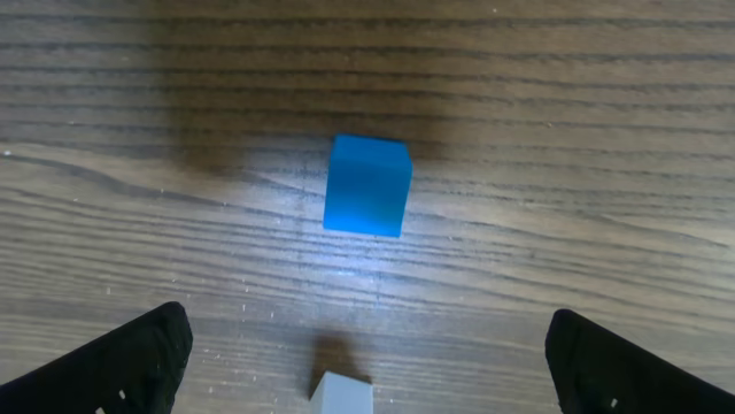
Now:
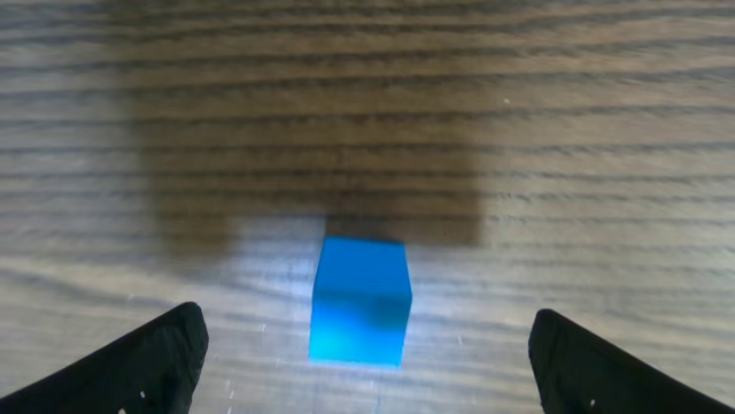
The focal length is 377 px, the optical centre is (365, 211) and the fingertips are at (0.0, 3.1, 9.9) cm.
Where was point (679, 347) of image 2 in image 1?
[639, 249]
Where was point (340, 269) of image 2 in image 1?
[353, 151]
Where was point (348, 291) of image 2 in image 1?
[359, 164]
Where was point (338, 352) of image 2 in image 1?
[349, 220]
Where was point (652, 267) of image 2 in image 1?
[616, 170]
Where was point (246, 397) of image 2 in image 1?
[260, 291]
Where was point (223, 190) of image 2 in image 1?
[250, 88]
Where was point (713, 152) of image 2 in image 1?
[666, 63]
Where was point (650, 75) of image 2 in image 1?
out of view
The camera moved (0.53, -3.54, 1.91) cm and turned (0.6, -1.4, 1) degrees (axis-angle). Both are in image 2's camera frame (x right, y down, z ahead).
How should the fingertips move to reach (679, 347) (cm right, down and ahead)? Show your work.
Same point in image 1: (639, 249)
Lens distortion: small
Corrected for the turn = (639, 249) rotated by (-0.6, 1.4, -1) degrees = (654, 249)
Disparity in y = 249 - 347 = -98 px
Pixels from centre = 249 - 211 = 38 px
Depth = (focal length · move down - pixels from centre · move ahead) / disparity = (377 · (-3.54) - 38 · 1.91) / (-98) = (-1334.58 - 72.58) / (-98) = -1407.16 / (-98) = 14.4 cm
Right of the camera = (x - centre x) · depth / focal length = (679 - 365) · 14.4 / 377 = 12.0 cm
Down from the camera = (y - centre y) · depth / focal length = (347 - 211) · 14.4 / 377 = 5.2 cm
From the fingertips = (right, down, depth) - fingertips = (12.0, 5.2, 14.4) - (0.0, 3.1, 9.9) = (12.0, 2.1, 4.5) cm
If I closed now, would that point be between the fingertips? no
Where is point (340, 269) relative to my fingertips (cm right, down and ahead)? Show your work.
Same point in image 1: (353, 151)
Lens distortion: small
Corrected for the turn = (353, 151) rotated by (-0.6, 1.4, -1) degrees = (361, 155)
Disparity in y = 155 - 269 = -114 px
Pixels from centre = 155 - 211 = -56 px
Depth = (focal length · move down - pixels from centre · move ahead) / disparity = (377 · (-3.54) - (-56) · 1.91) / (-114) = (-1334.58 - (-106.96)) / (-114) = -1227.62 / (-114) = 10.8 cm
Right of the camera = (x - centre x) · depth / focal length = (340 - 365) · 10.8 / 377 = -0.7 cm
Down from the camera = (y - centre y) · depth / focal length = (269 - 211) · 10.8 / 377 = 1.7 cm
From the fingertips = (right, down, depth) - fingertips = (-0.7, 1.7, 10.8) - (0.0, 3.1, 9.9) = (-0.7, -1.4, 0.9) cm
If I closed now, would that point be between the fingertips? maybe
